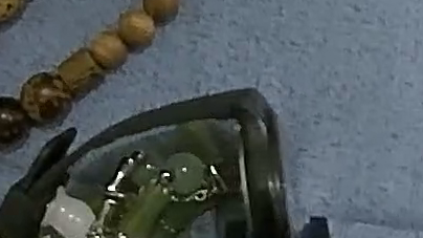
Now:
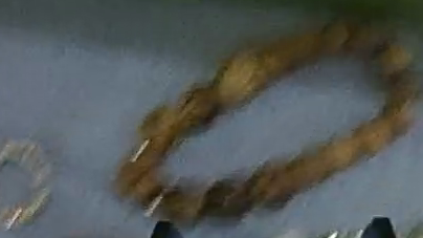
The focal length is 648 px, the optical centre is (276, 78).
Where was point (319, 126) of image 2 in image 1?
[88, 27]
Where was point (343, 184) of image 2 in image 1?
[122, 83]
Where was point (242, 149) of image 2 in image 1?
[17, 67]
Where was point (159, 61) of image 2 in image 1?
out of view
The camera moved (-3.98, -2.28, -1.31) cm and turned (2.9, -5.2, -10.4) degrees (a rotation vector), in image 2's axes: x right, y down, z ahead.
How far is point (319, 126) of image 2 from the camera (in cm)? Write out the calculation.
Same point in image 1: (88, 27)
Lens distortion: too large to triangulate
Estimated depth ≈ 16.5 cm
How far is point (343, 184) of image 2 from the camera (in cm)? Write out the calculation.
Same point in image 1: (122, 83)
Lens distortion: small
Corrected for the turn = (122, 83) rotated by (-2.9, 5.2, 10.4) degrees = (181, 93)
Parallax in x = 181 − 343 = -162 px
Pixels from centre = 181 − 276 = -95 px
Depth = (focal length × move right − pixels from centre × move ahead) ÷ parallax = (648 × (-3.98) − (-95) × (-1.31)) ÷ (-162) = (-2579.04 − 124.45) ÷ (-162) = -2703.49 ÷ (-162) = 16.7 cm
